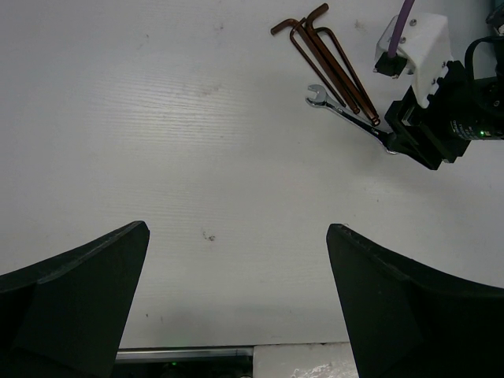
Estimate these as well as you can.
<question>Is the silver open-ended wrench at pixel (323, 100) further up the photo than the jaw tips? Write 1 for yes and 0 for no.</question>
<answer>1</answer>
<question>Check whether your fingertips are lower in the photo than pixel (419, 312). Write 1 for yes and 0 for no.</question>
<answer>0</answer>
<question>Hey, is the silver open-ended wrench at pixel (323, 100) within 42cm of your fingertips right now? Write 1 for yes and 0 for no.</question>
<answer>1</answer>
